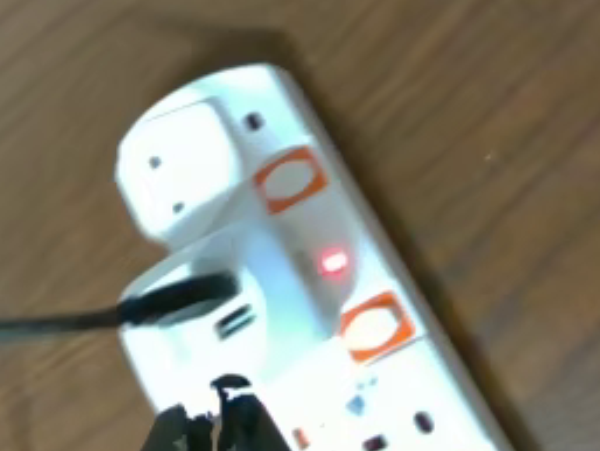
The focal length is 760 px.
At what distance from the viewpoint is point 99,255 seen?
1.037ft

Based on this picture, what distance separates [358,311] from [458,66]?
0.086 metres

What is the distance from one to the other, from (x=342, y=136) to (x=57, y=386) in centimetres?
17.0

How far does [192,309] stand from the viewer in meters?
0.220

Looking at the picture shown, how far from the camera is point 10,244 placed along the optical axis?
0.338 meters

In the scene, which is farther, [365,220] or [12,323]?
[12,323]

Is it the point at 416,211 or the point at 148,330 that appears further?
the point at 416,211

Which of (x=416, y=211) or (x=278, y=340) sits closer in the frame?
(x=278, y=340)

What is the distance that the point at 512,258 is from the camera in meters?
0.249

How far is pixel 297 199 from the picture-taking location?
0.826ft

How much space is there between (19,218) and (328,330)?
0.581 feet

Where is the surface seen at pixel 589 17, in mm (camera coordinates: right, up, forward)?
(85, 62, 238)

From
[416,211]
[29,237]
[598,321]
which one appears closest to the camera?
[598,321]

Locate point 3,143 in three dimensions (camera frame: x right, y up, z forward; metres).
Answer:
(-0.138, 0.038, 0.337)

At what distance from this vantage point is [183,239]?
0.868 ft

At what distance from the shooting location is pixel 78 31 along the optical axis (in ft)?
1.040

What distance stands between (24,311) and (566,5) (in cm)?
25.0

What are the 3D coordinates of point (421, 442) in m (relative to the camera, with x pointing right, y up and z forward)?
(0.035, -0.065, 0.237)

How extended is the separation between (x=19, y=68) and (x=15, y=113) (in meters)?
0.021

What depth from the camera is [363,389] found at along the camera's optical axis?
24.2 cm

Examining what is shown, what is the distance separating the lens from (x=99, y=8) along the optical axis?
31.2 centimetres

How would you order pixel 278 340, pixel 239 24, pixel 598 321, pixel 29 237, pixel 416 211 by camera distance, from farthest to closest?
pixel 29 237 → pixel 239 24 → pixel 416 211 → pixel 598 321 → pixel 278 340
